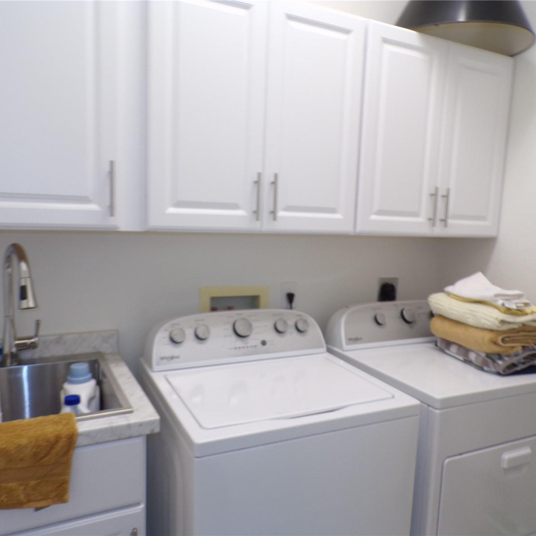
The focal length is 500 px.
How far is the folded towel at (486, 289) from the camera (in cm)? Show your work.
Edges: (446, 287), (531, 304)
True size: about 33.4 cm
Apparent size = sqrt((531 - 446)^2 + (304 - 287)^2) = 87 px
Depth = focal length * true size / apparent size = 500 * 33.4 / 87 = 192.0 cm
